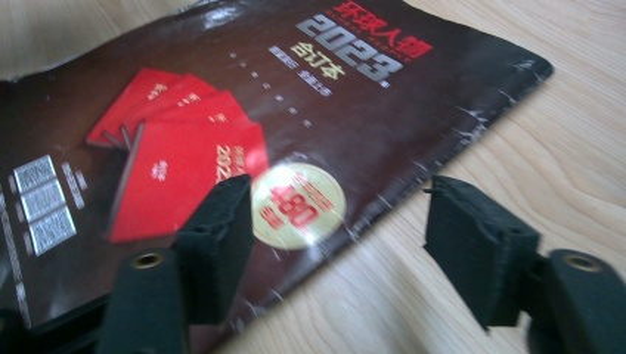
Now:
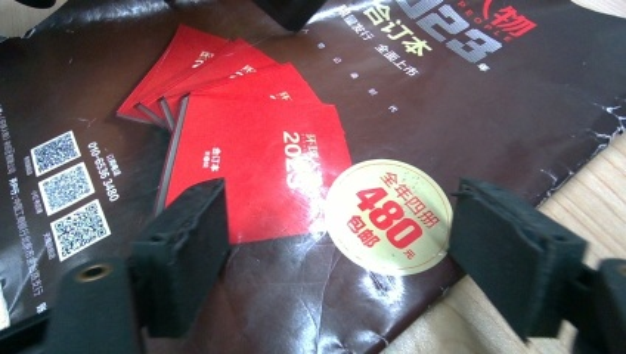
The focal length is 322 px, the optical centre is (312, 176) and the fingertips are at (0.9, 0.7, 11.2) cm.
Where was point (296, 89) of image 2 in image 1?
[230, 111]
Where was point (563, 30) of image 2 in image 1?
[452, 50]
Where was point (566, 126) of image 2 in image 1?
[440, 128]
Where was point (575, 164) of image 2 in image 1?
[442, 157]
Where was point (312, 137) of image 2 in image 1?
[240, 150]
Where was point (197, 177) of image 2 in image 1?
[147, 185]
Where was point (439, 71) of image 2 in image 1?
[348, 90]
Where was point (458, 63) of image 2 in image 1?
[364, 82]
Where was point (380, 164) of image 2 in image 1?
[291, 167]
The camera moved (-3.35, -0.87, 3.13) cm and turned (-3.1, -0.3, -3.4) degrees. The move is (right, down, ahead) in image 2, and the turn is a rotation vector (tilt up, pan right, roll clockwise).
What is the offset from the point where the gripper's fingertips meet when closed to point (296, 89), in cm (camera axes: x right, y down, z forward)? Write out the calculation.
Match in image 1: (230, 111)
Lens distortion: small
Without the rotation = (230, 111) rotated by (3.1, 0.3, 3.4) degrees = (235, 88)
Shift in x = 235 - 296 = -61 px
Pixels from centre = 235 - 312 = -77 px
Depth = (focal length · move right - pixels from centre · move ahead) / shift = (322 · (-3.35) - (-77) · 3.13) / (-61) = (-1078.7 - (-241.01)) / (-61) = -837.69 / (-61) = 13.7 cm
Right of the camera = (x - centre x) · depth / focal length = (296 - 312) · 13.7 / 322 = -0.7 cm
Down from the camera = (y - centre y) · depth / focal length = (89 - 176) · 13.7 / 322 = -3.7 cm
Offset = (right, down, depth) - fingertips = (-0.7, -3.7, 13.7) - (0.9, 0.7, 11.2) = (-1.6, -4.4, 2.5) cm
Between the fingers? no
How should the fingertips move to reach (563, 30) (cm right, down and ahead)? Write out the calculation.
Match in image 1: (452, 50)
Lens distortion: small
Without the rotation = (452, 50) rotated by (3.1, 0.3, 3.4) degrees = (465, 38)
Shift in x = 465 - 563 = -98 px
Pixels from centre = 465 - 312 = 153 px
Depth = (focal length · move right - pixels from centre · move ahead) / shift = (322 · (-3.35) - 153 · 3.13) / (-98) = (-1078.7 - 478.89) / (-98) = -1557.59 / (-98) = 15.9 cm
Right of the camera = (x - centre x) · depth / focal length = (563 - 312) · 15.9 / 322 = 12.4 cm
Down from the camera = (y - centre y) · depth / focal length = (30 - 176) · 15.9 / 322 = -7.2 cm
Offset = (right, down, depth) - fingertips = (12.4, -7.2, 15.9) - (0.9, 0.7, 11.2) = (11.5, -7.9, 4.7) cm
Between the fingers? no
